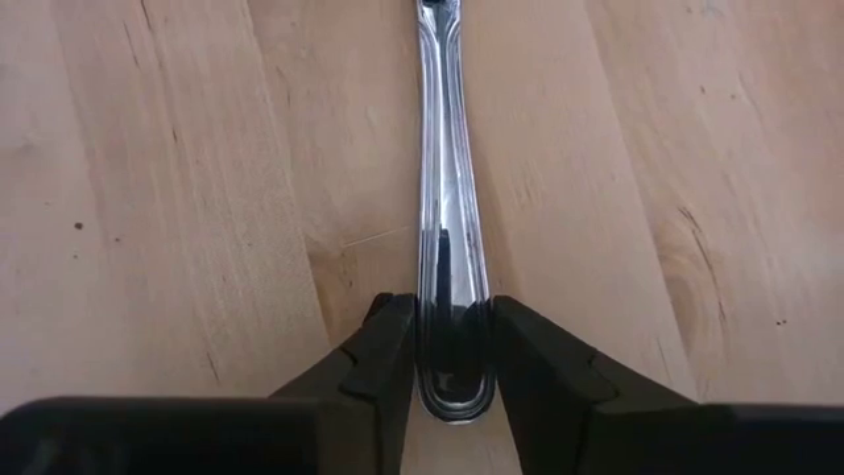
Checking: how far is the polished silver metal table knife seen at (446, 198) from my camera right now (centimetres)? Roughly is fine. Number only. 10
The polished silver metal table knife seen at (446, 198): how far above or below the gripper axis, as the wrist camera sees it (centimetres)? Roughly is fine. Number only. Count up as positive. +3
